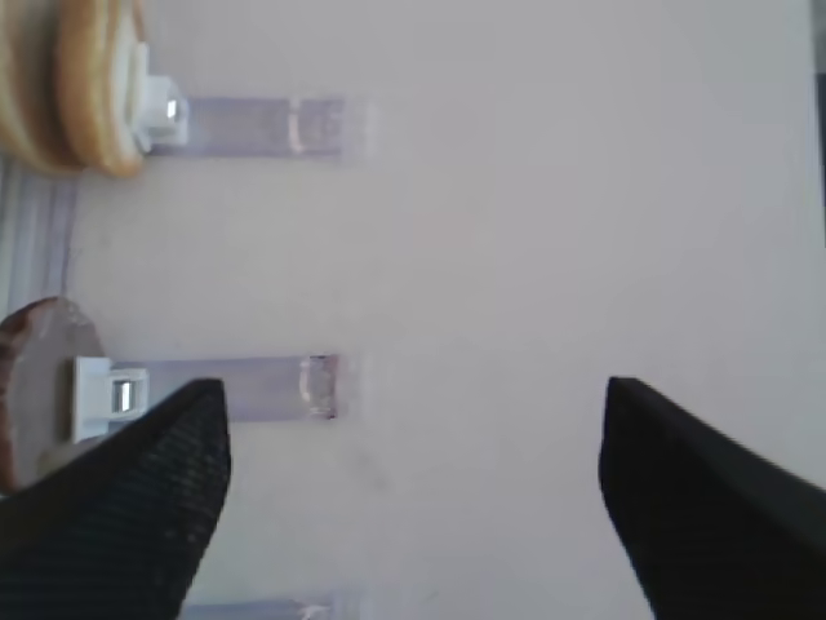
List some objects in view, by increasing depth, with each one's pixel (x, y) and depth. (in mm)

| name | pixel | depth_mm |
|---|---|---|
| brown round wooden disc | [40, 341] | 272 |
| white plastic clip | [103, 395] | 303 |
| white plastic clip | [159, 110] | 321 |
| clear plastic strip | [280, 388] | 348 |
| clear plastic strip | [311, 128] | 365 |

